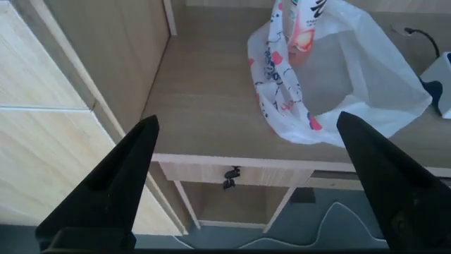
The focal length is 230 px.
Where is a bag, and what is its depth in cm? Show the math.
Pixel: (356, 78)
Edges: (265, 117), (383, 32)
Apparent size = sqrt((383 - 265)^2 + (117 - 32)^2) = 145 px
True size: about 26.3 cm
Distance from the camera = focal length * true size / apparent size = 230 * 26.3 / 145 = 41.7 cm
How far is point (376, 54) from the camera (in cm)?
41.7
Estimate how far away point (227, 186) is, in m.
0.45
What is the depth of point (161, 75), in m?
0.47
